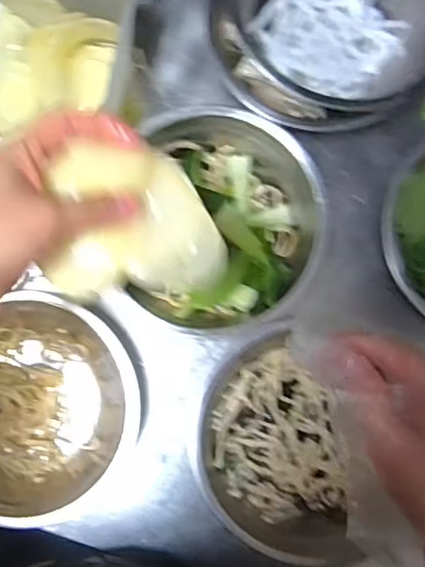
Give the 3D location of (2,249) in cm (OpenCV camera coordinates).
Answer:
(-10.2, -1.6, 27.6)

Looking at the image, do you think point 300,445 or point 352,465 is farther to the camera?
point 300,445

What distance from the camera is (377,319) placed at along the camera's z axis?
58.8 cm

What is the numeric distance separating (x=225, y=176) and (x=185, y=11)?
17.2cm

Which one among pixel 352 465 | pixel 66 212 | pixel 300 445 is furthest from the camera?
pixel 300 445

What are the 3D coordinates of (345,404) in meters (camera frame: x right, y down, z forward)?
(0.073, 0.069, 0.352)

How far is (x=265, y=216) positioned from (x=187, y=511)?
0.907 feet

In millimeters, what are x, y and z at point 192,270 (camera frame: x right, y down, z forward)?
(-14, -7, 344)

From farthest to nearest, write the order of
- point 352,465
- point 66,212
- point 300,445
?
point 300,445 → point 352,465 → point 66,212

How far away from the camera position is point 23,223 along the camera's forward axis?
0.916ft

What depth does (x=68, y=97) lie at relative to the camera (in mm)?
538

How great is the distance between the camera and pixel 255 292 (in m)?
0.510

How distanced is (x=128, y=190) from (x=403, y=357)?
0.180 m

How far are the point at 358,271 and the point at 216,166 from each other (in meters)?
0.168

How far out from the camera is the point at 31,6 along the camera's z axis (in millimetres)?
535

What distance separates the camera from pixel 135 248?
0.335 m

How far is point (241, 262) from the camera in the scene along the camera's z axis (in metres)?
0.515

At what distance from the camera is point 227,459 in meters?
0.519

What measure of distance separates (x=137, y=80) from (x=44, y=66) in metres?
0.095

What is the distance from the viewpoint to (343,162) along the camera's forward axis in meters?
0.592

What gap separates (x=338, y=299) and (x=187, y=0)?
1.051ft
